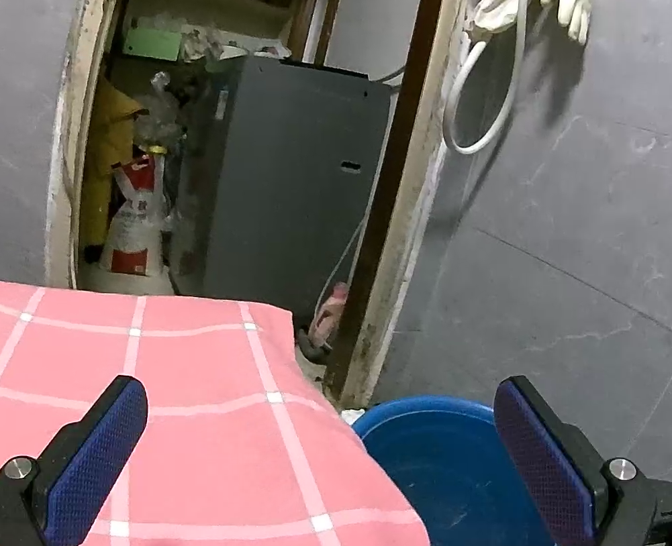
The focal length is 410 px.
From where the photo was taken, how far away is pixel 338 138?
116.0cm

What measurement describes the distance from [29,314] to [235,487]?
0.249 m

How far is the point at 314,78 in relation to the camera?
41.09 inches

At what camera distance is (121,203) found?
1.444 meters

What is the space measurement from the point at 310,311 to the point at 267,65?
77.3cm

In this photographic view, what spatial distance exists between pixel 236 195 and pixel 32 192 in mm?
586

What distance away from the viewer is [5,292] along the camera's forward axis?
11.91 inches

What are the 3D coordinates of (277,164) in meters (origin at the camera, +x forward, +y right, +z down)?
(1.094, -0.159, -0.298)

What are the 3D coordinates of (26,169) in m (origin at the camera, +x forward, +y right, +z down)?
(0.516, -0.502, -0.166)

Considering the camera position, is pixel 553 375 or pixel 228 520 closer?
pixel 228 520

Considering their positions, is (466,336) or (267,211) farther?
(267,211)

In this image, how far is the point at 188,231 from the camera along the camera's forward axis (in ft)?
4.234

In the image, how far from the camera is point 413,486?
0.512 metres

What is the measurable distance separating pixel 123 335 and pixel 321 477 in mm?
211

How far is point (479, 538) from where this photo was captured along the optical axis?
46.8 cm

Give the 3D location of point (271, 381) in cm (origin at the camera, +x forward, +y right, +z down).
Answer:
(29.6, -4.7, 8.0)

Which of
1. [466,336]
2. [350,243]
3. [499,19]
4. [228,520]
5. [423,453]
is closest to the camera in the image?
[228,520]

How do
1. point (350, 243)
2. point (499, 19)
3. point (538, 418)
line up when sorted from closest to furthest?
point (538, 418)
point (499, 19)
point (350, 243)

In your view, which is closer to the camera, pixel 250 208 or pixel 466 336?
pixel 466 336

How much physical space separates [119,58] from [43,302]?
61.02 inches

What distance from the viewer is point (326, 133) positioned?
1.134 metres

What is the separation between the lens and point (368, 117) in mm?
1190

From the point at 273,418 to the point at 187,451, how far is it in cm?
6.2
